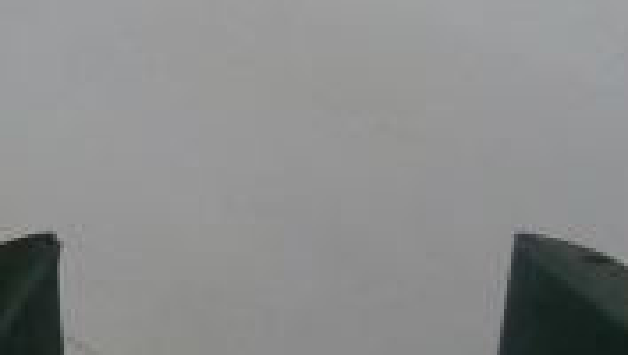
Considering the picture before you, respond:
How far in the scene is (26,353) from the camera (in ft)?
0.262

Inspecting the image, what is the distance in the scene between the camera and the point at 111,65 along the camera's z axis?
28.3 cm

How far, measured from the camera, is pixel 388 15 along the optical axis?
304 millimetres

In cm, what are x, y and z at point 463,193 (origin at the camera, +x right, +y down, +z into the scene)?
(4.4, 0.5, 24.1)

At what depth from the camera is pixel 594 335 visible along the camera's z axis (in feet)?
0.280

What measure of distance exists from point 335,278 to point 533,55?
0.400 feet

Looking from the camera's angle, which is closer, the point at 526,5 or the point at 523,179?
the point at 523,179

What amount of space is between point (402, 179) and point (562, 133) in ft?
0.181

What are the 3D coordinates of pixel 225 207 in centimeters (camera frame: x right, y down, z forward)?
(-2.8, 0.9, 23.5)

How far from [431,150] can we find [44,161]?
125 millimetres

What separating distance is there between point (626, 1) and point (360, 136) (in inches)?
4.86

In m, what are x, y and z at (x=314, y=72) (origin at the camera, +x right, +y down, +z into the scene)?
(-0.001, -0.037, 0.280)

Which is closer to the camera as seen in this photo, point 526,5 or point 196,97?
point 196,97

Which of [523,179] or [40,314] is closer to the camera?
[40,314]

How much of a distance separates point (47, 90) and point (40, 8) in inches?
2.08

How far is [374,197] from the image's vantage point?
0.239 metres

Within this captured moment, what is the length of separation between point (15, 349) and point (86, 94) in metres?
0.208

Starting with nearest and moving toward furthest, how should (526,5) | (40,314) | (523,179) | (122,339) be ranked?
1. (40,314)
2. (122,339)
3. (523,179)
4. (526,5)

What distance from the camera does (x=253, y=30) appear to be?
298mm

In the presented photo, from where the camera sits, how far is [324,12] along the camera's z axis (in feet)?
1.005

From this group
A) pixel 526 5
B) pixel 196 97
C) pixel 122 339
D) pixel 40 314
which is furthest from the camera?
pixel 526 5

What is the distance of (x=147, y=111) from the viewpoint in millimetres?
266

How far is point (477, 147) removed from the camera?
25.5 cm
